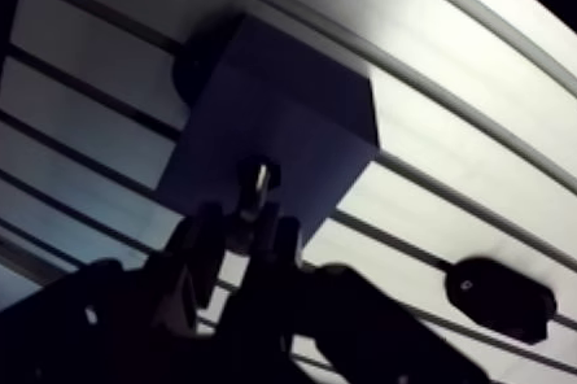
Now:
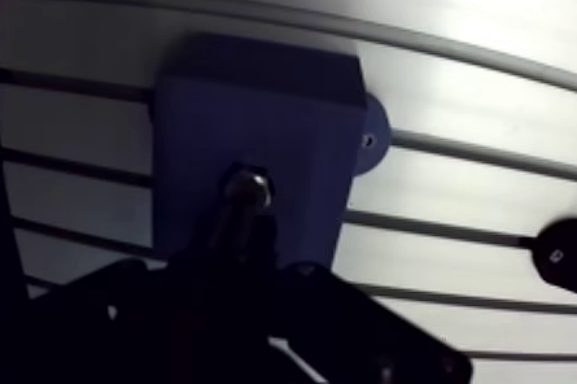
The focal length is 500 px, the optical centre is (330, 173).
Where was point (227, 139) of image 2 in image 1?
[253, 129]
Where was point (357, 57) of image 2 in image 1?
[368, 81]
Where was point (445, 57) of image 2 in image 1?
[434, 100]
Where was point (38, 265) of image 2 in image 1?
[7, 160]
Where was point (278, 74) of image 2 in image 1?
[307, 84]
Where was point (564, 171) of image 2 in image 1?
[496, 220]
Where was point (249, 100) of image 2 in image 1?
[284, 105]
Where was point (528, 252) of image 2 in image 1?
[443, 274]
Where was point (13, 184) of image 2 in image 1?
[8, 80]
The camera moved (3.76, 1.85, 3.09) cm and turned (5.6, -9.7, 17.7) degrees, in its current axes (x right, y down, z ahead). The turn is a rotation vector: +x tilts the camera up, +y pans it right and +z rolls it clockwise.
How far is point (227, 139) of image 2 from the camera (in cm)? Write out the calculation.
Match in image 1: (253, 129)
Lens distortion: small
With the camera's turn undone = (253, 129) rotated by (-5.6, 9.7, -17.7) degrees = (335, 190)
Parallax in x = 335 - 227 = 108 px
Pixels from centre = 335 - 330 = 5 px
Depth = (focal length × move right - pixels from centre × move ahead) / parallax = (500 × 3.76 - 5 × 3.09) / 108 = (1880 - 15.45) / 108 = 1864.55 / 108 = 17.3 cm
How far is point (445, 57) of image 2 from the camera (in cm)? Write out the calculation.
Match in image 1: (434, 100)
Lens distortion: small
With the camera's turn undone = (434, 100) rotated by (-5.6, 9.7, -17.7) degrees = (502, 104)
Parallax in x = 502 - 445 = 57 px
Pixels from centre = 502 - 330 = 172 px
Depth = (focal length × move right - pixels from centre × move ahead) / parallax = (500 × 3.76 - 172 × 3.09) / 57 = (1880 - 531.48) / 57 = 1348.52 / 57 = 23.7 cm
